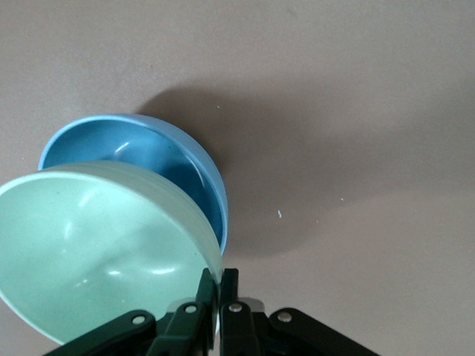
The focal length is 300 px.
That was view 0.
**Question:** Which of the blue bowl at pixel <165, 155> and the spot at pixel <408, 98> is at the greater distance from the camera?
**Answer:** The blue bowl at pixel <165, 155>

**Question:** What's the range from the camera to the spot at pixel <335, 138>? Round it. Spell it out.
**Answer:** Eight inches

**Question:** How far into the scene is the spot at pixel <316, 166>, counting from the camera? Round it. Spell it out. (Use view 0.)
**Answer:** Eight inches

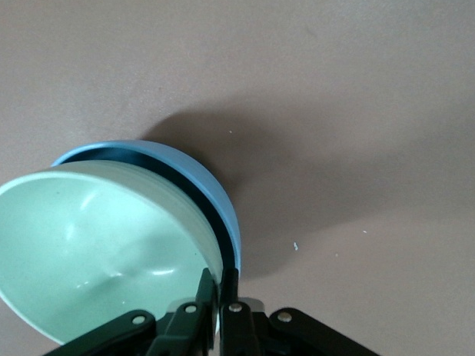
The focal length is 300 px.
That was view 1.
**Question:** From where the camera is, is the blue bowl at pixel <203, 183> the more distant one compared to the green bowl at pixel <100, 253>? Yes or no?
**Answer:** No

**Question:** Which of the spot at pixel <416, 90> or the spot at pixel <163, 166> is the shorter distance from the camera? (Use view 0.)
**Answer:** The spot at pixel <416, 90>

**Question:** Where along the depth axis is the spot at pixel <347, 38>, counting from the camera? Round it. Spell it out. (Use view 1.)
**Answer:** Six inches

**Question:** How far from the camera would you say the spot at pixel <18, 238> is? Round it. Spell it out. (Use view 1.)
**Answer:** Six inches

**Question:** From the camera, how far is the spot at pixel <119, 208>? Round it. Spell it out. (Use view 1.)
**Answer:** Eight inches

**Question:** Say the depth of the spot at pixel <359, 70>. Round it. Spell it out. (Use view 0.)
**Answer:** Seven inches

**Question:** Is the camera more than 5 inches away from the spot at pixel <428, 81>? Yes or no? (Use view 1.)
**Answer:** Yes

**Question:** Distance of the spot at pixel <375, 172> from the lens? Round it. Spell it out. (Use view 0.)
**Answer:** Eight inches

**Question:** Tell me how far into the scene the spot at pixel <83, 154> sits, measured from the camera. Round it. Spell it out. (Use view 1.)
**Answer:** Eight inches

